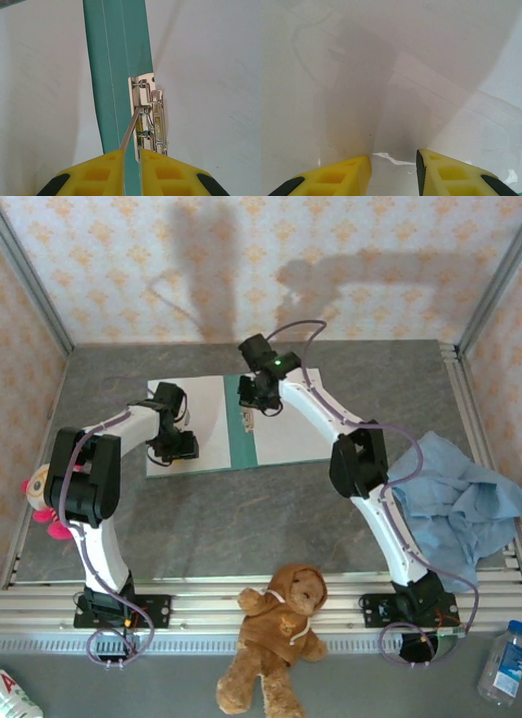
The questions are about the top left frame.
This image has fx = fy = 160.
TCP lateral offset to the silver metal clip at pixel x=148, y=116 (centimetres; positive means right)	+1.6
the silver metal clip at pixel x=148, y=116 range from camera (centimetres)	15.1
